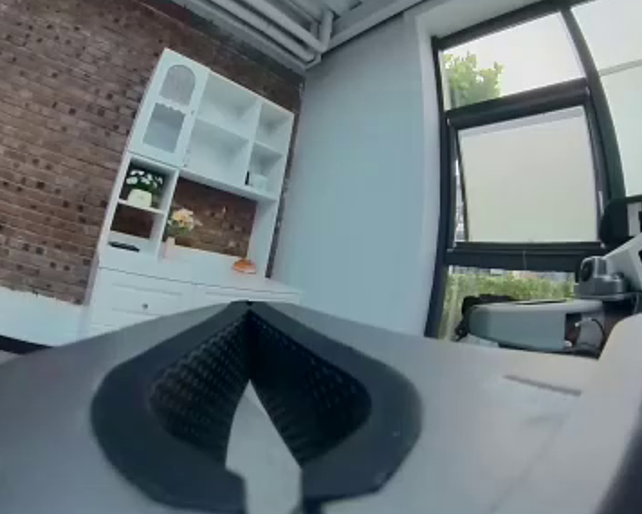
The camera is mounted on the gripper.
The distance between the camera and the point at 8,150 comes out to 75.4 cm.
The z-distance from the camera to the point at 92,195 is 116.5 cm.
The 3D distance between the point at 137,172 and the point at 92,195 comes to 37.9 cm.
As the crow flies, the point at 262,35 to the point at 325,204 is 144.1 cm.
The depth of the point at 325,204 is 192.8 cm.
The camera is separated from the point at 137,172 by 111.2 cm.
